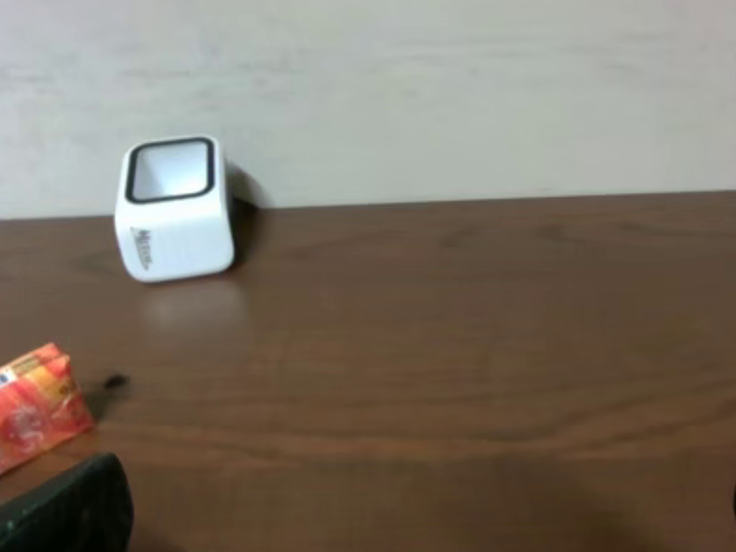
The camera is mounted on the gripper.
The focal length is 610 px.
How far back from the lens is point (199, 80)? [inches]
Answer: 22.4 in
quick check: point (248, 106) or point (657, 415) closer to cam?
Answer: Point (657, 415)
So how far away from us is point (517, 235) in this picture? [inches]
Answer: 20.5 in
